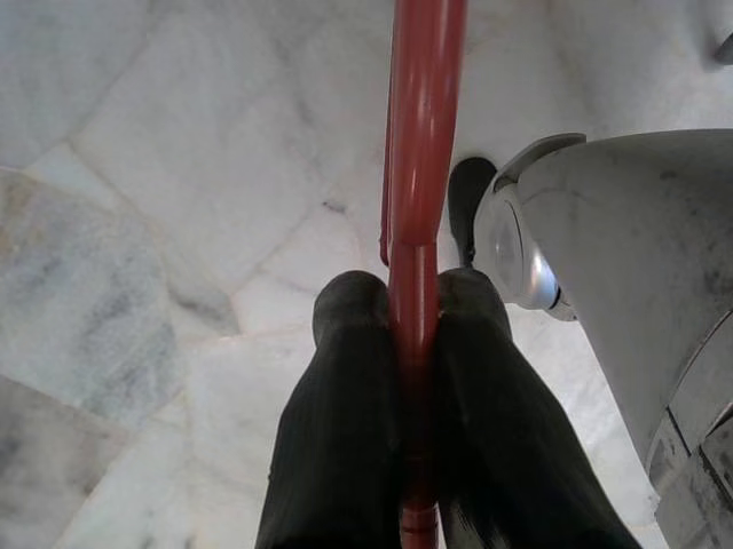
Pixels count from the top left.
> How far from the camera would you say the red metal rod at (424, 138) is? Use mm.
I'd estimate 65 millimetres.
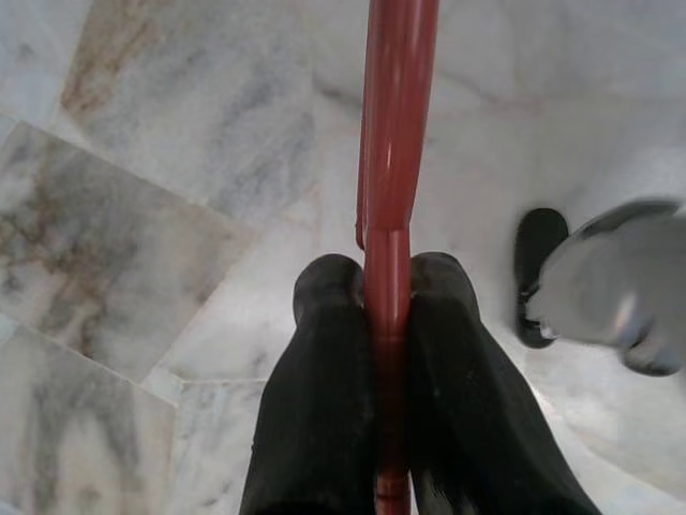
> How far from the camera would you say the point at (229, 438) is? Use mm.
I'd estimate 727 millimetres.
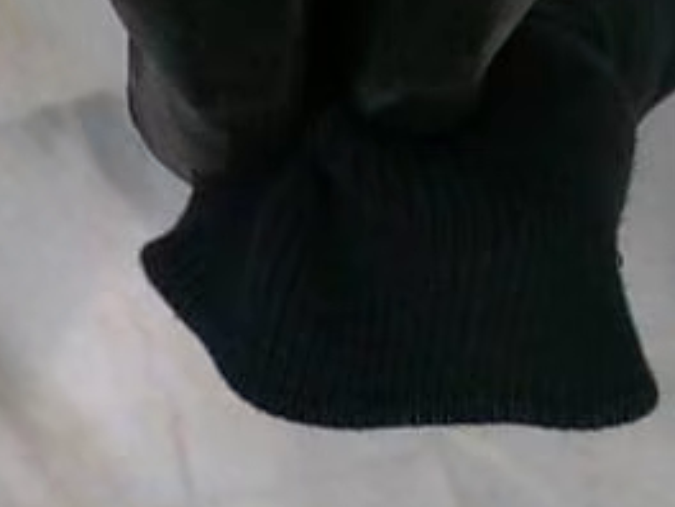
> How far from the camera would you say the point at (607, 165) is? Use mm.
I'd estimate 98 millimetres.
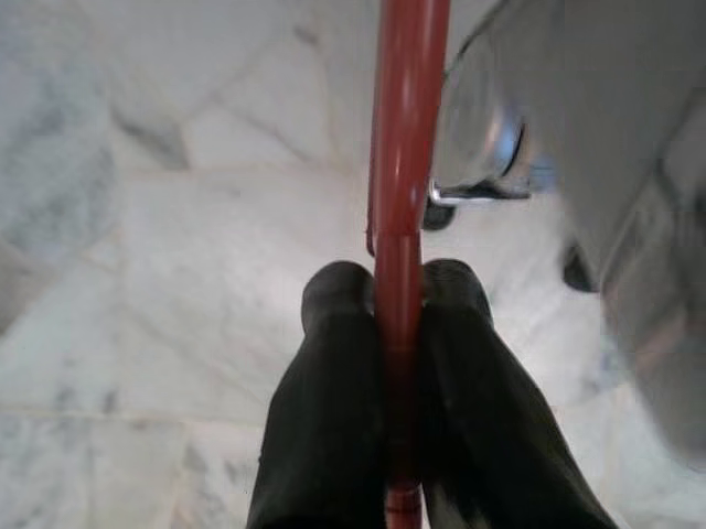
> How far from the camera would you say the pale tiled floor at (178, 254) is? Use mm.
I'd estimate 626 millimetres.
